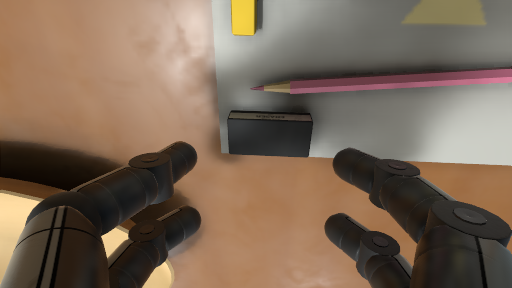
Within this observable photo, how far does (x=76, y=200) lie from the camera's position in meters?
0.07

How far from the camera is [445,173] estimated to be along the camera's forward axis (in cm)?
18.5

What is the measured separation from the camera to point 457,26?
0.13 m

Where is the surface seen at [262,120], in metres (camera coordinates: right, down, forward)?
(0.004, -0.014, 0.150)

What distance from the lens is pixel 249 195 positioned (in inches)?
8.12

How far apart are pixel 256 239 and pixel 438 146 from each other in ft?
0.52

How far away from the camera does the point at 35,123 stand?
0.609ft

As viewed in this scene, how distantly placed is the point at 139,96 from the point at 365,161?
14.3 cm

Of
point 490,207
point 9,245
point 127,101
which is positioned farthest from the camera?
point 9,245

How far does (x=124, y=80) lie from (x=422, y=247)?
0.17 meters

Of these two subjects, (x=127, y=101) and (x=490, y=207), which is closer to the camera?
(x=127, y=101)

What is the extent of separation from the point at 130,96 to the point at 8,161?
0.416 feet

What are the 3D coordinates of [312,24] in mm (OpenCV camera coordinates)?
(30, -63, 135)

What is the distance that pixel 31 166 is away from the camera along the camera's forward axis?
20.6 cm

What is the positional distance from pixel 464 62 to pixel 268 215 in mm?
164

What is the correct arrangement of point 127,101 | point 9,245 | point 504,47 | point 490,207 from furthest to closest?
point 9,245 > point 490,207 > point 127,101 > point 504,47

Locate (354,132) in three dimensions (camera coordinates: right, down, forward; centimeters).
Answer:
(6.3, -0.7, 16.4)

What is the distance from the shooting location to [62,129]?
187 millimetres

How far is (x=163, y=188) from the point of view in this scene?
0.10 m

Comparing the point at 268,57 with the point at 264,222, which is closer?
the point at 268,57

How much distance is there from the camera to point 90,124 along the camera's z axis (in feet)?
0.60

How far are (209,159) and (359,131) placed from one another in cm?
10.6
